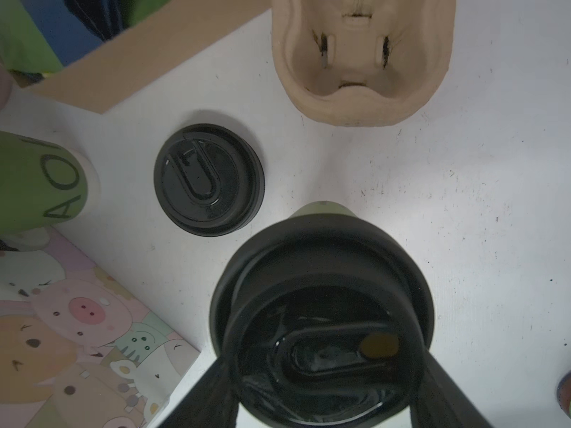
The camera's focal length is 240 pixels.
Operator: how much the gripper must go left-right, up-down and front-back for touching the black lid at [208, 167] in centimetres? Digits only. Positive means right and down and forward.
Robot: -8.3, -3.8, 12.5
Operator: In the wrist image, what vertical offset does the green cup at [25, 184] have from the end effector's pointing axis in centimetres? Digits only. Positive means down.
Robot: -3.4
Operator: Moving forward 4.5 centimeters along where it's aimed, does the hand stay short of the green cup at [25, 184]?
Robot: Yes
